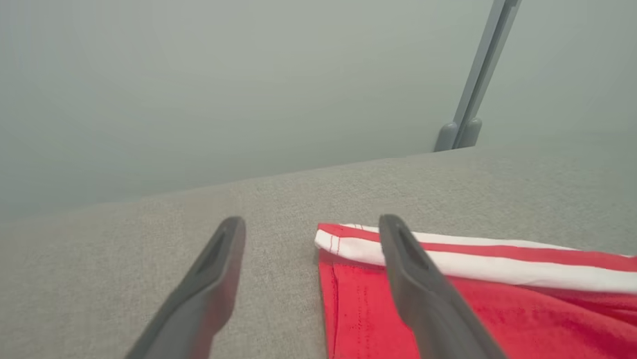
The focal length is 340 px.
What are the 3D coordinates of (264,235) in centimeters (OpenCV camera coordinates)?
(-4.2, 4.3, 26.1)

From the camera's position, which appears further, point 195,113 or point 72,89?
point 195,113

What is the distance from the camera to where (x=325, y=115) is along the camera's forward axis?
0.649m

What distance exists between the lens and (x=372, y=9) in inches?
22.28

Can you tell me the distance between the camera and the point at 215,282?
3.03 inches

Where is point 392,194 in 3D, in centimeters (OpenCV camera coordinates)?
(6.9, 1.4, 31.8)

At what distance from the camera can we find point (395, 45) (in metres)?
0.617

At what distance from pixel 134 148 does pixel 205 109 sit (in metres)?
0.134

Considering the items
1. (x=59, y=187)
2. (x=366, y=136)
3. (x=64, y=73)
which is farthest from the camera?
(x=366, y=136)

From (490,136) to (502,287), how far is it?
74.0 centimetres

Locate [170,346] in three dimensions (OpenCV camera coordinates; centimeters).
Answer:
(-2.8, 3.1, 6.1)

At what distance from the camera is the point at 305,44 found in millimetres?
559

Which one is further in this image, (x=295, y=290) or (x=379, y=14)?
(x=379, y=14)

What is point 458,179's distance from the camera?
0.351 m

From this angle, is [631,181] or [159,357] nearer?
[159,357]

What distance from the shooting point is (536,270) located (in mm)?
205

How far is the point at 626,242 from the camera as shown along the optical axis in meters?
0.281

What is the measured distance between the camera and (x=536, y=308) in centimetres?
19.8

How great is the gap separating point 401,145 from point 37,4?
2.119 ft

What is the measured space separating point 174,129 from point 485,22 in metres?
0.600

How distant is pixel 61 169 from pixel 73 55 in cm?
18.9

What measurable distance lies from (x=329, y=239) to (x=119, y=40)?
17.02 inches

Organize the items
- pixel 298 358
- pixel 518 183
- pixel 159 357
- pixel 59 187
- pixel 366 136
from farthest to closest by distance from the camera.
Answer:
pixel 366 136 > pixel 59 187 > pixel 518 183 > pixel 298 358 > pixel 159 357
